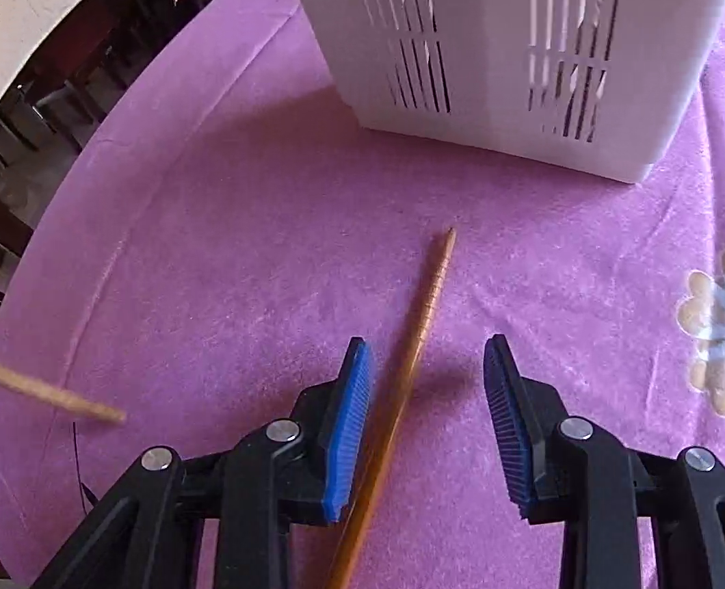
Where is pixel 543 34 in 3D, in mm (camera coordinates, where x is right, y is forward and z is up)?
(49, 94, 73)

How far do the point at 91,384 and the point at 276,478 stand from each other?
0.159m

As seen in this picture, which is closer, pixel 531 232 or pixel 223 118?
pixel 531 232

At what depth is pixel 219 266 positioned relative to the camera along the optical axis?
0.581 ft

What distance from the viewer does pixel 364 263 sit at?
0.517 ft

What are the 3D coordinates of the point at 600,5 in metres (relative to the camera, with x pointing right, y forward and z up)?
(0.059, 0.075, 0.073)

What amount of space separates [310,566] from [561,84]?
0.584 feet

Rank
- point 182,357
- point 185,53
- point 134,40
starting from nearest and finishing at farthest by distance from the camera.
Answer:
point 182,357 < point 185,53 < point 134,40

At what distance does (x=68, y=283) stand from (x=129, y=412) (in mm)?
102

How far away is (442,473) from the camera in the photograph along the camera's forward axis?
0.404ft

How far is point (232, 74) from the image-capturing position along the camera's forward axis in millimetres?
235

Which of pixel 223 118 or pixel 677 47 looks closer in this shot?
pixel 677 47

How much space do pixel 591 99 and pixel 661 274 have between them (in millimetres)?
67

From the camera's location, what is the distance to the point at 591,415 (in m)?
0.115

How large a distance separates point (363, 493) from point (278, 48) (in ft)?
0.817

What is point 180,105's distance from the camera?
0.784ft

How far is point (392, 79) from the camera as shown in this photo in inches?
5.56

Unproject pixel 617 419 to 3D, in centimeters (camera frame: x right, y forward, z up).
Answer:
(7.8, 11.2, -4.2)

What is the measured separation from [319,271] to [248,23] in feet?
0.746

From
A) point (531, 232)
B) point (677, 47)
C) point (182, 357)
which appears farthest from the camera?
point (182, 357)

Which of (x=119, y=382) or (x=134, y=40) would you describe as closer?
(x=119, y=382)

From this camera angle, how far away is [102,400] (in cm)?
17.1

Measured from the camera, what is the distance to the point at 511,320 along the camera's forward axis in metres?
0.134
